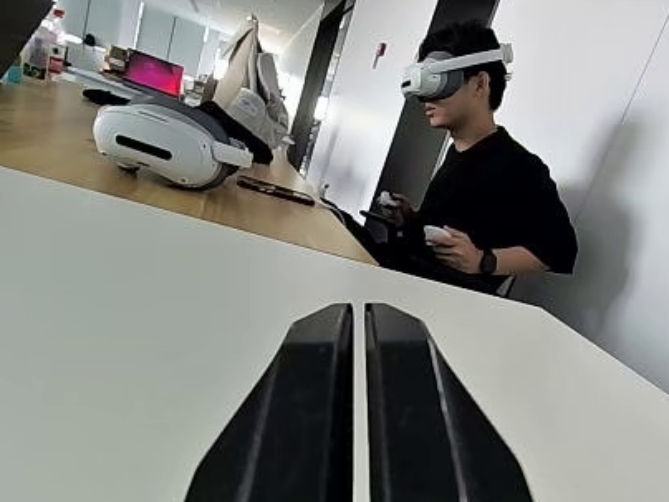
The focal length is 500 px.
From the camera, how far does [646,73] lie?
1.13 meters

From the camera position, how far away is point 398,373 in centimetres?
6.8

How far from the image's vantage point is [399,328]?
0.08 metres

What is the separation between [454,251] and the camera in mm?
989

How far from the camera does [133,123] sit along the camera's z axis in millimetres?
719

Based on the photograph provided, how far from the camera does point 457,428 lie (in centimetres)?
6.1

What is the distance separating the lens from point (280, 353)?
0.07 meters
